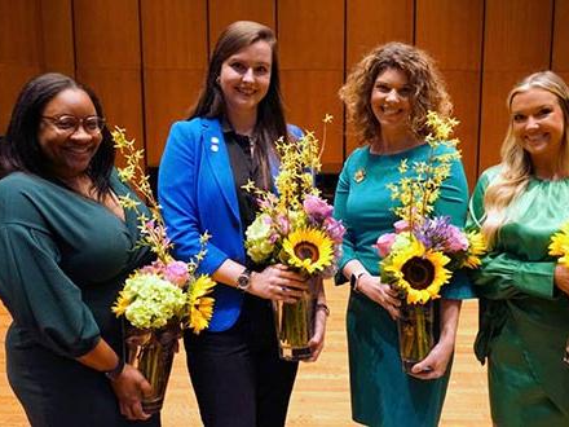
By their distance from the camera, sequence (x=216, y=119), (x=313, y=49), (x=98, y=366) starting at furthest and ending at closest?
(x=313, y=49), (x=216, y=119), (x=98, y=366)

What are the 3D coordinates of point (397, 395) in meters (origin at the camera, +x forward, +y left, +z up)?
(1.54, -0.32, -0.52)

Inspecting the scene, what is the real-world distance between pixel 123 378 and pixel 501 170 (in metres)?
1.15

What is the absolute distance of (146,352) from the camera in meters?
1.34

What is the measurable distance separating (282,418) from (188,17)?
7.94m

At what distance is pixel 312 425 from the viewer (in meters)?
2.64

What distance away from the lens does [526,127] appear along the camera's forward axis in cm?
144

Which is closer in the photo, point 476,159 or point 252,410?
point 252,410

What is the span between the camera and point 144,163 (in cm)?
913

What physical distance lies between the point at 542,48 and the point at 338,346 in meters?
6.84

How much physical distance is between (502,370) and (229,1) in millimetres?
7976

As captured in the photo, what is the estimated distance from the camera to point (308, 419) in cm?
268

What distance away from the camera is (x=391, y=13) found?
827 centimetres

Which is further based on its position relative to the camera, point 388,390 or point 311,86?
point 311,86

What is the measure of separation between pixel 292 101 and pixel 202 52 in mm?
1572

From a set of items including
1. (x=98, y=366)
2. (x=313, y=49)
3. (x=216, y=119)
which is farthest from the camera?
(x=313, y=49)

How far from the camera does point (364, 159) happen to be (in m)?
1.65

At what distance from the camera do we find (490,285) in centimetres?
145

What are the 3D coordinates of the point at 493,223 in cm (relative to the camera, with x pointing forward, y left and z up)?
(145, -57, -3)

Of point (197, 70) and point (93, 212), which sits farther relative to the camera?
point (197, 70)

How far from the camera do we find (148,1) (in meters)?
8.62

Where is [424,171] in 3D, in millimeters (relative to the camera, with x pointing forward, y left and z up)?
(1366, -354, 106)

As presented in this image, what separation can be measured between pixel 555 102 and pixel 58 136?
124 centimetres
